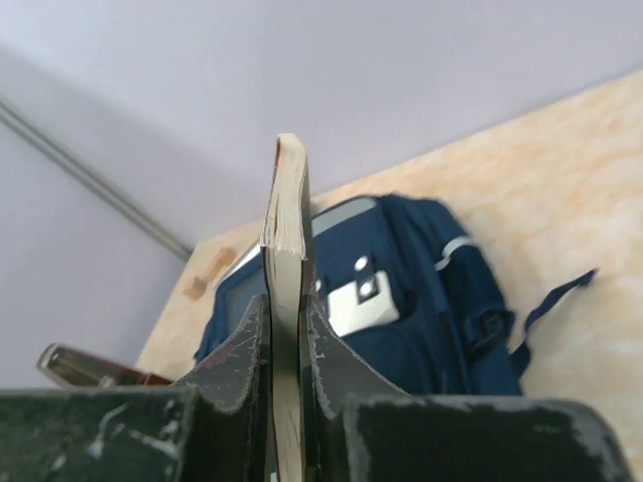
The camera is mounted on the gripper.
the spot at (153, 255) distance from lens ... 98.2 centimetres
nearer item, the spot at (409, 293) vs the spot at (9, 164) ... The spot at (409, 293)
the spot at (255, 309) depth from viewpoint ... 12.4 centimetres
the spot at (164, 94) z distance from camera ... 70.4 centimetres
closest between the spot at (47, 302) and the spot at (599, 462) ... The spot at (599, 462)
